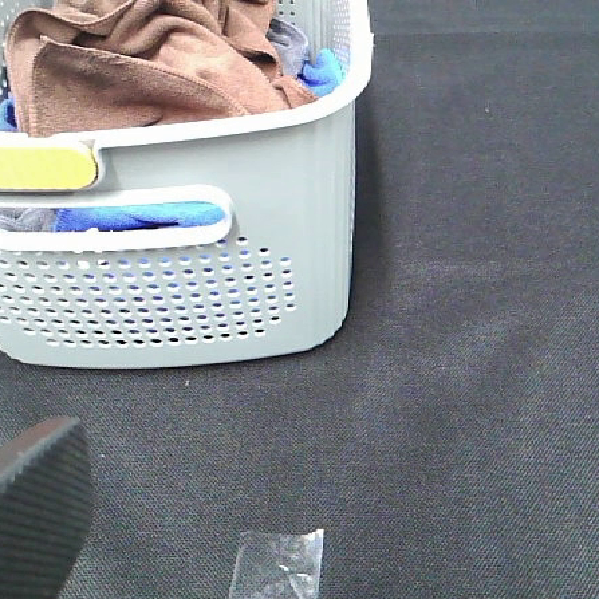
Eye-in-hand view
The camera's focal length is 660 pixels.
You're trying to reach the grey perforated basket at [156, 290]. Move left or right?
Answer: Left.
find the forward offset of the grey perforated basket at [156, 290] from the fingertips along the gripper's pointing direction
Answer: 235 millimetres.
